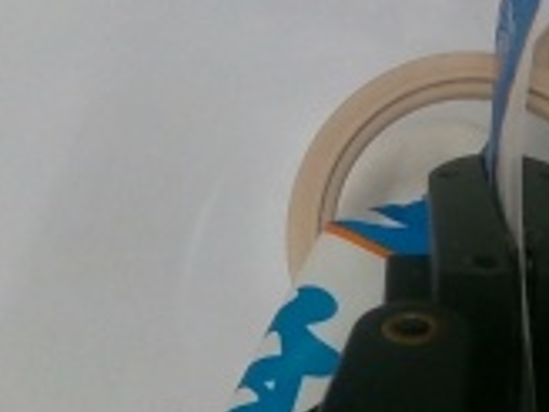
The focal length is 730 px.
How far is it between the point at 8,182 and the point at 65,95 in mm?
33

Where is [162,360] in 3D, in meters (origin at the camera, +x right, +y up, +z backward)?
(-0.034, -0.050, -0.245)

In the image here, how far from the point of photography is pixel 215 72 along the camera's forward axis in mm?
253

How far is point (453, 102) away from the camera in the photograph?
0.153m

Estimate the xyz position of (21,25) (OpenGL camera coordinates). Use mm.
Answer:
(-79, 58, -260)

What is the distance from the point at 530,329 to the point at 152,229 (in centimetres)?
18.0

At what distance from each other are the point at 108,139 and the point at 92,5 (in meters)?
0.045

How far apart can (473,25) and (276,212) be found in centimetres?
9.4

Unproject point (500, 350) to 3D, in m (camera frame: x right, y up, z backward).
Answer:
(0.027, -0.017, -0.083)

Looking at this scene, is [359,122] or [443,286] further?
[359,122]

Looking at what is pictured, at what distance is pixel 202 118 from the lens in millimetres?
252

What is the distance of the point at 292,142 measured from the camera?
9.78 inches

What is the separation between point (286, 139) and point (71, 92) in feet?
0.229

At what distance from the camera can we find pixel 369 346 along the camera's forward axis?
0.243 ft

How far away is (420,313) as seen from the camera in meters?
0.079

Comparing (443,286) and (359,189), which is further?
(359,189)

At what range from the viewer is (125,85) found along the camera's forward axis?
0.255 metres

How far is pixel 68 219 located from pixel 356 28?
0.113 m

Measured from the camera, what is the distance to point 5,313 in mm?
251

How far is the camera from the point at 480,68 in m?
0.150
